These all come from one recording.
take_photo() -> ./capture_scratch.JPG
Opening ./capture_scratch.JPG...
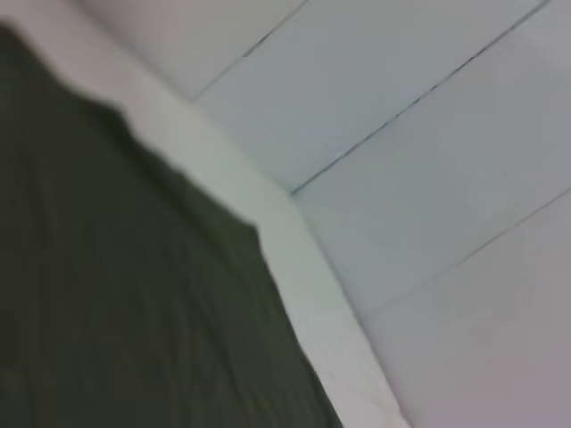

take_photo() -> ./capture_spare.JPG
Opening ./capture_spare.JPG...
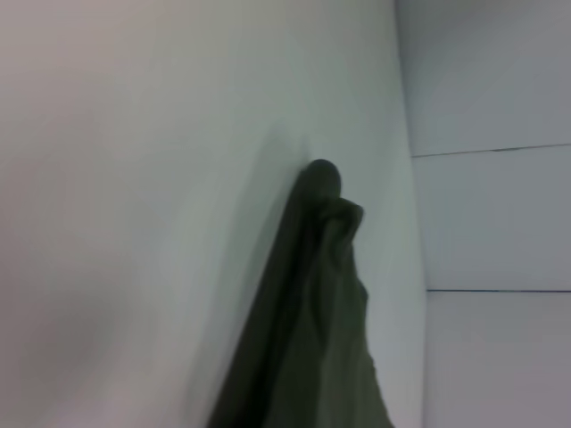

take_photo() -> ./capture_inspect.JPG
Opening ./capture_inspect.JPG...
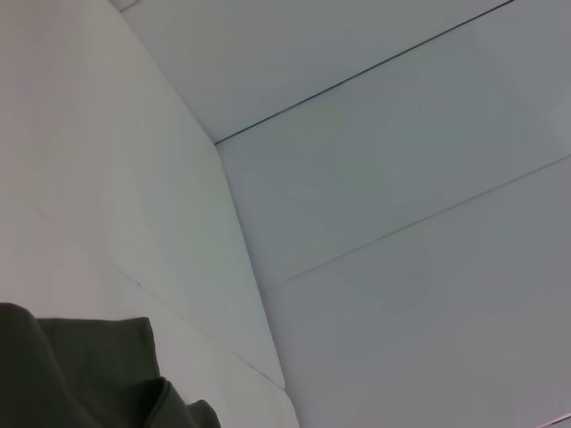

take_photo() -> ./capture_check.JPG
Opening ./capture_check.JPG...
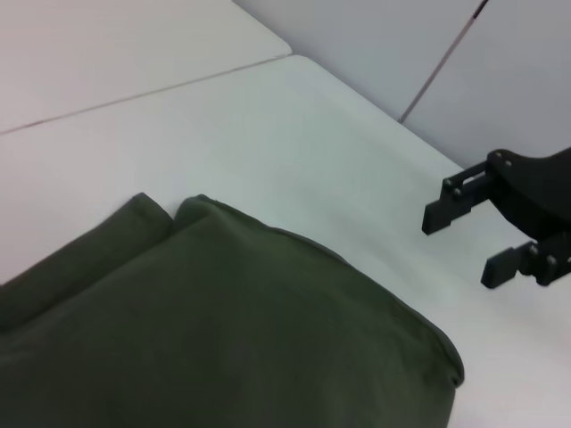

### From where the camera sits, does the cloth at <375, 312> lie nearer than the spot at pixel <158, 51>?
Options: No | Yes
Yes

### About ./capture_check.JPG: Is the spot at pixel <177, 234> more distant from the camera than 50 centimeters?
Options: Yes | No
No

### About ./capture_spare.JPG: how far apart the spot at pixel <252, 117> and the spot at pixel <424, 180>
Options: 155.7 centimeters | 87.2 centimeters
87.2 centimeters

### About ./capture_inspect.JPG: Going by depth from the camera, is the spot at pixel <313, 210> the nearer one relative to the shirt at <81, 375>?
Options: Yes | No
No

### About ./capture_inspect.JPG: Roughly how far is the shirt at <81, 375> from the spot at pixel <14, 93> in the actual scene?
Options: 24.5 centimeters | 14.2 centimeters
24.5 centimeters

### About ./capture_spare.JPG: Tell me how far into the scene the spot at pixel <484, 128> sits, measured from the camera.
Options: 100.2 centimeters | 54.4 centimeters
100.2 centimeters

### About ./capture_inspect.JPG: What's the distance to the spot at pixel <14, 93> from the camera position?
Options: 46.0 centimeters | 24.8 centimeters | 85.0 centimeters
46.0 centimeters

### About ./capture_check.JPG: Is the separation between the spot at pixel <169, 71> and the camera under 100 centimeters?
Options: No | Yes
Yes

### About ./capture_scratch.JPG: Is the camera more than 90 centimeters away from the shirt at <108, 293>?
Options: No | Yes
No

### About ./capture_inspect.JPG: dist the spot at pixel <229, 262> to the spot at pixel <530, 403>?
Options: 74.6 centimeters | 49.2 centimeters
49.2 centimeters

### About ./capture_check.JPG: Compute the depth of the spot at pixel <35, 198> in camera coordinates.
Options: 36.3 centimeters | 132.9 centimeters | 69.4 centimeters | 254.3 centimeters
36.3 centimeters

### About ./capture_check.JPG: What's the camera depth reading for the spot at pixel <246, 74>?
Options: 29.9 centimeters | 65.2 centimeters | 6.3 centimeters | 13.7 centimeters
65.2 centimeters

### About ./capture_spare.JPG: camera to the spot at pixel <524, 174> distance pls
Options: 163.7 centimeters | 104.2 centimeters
104.2 centimeters

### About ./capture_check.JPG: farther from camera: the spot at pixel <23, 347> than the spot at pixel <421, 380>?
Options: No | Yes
No

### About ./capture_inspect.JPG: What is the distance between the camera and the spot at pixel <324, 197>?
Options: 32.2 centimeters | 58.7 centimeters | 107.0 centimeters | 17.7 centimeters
107.0 centimeters

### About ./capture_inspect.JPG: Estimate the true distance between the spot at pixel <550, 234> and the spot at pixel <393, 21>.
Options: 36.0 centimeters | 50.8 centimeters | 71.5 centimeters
50.8 centimeters

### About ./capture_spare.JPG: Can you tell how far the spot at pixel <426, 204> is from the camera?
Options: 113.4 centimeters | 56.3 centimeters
113.4 centimeters

